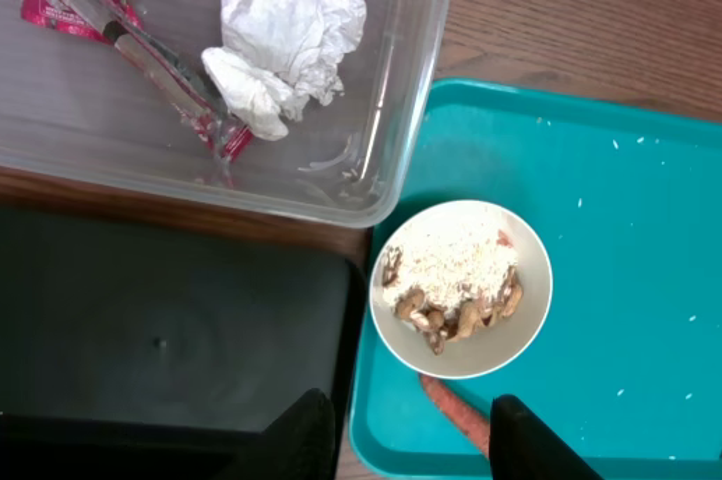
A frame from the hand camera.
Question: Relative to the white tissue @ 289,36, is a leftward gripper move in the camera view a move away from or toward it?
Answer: Toward.

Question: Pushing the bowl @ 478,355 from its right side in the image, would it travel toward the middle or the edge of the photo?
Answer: The middle.

